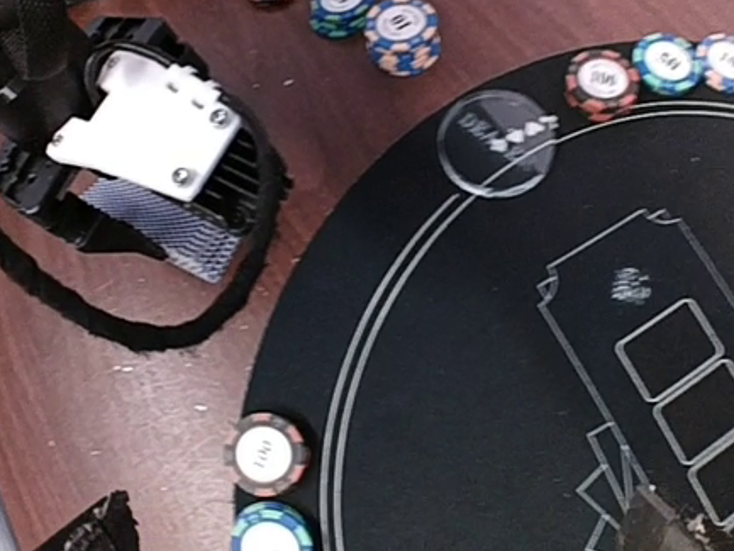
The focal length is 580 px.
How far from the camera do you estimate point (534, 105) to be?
285 mm

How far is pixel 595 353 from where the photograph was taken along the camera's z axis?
0.252 metres

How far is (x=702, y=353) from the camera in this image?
0.242 metres

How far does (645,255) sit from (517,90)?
0.114 meters

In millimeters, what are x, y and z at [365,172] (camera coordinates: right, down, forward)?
(-1, -55, 302)

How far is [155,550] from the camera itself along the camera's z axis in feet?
0.865

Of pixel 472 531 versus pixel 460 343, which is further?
pixel 460 343

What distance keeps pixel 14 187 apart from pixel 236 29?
0.200m

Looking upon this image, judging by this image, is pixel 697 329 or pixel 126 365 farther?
pixel 126 365

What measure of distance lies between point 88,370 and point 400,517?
18.9 centimetres

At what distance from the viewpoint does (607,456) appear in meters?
0.238

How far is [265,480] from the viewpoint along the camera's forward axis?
25.3 cm

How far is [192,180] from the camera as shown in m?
0.187

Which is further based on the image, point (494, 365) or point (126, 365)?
point (126, 365)

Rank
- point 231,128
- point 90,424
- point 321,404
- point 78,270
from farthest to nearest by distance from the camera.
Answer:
point 78,270 > point 90,424 > point 321,404 > point 231,128

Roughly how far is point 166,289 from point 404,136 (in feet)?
0.508

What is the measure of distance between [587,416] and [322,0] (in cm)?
28.3

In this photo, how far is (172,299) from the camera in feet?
0.997

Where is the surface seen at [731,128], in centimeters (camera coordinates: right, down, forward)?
(20.4, -7.9, 27.0)

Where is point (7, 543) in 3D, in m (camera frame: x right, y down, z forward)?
(-0.216, 0.166, 0.277)

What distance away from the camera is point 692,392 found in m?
0.237

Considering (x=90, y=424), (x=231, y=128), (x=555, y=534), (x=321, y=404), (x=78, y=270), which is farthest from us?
(x=78, y=270)

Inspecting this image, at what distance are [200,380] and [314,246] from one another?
0.300 ft
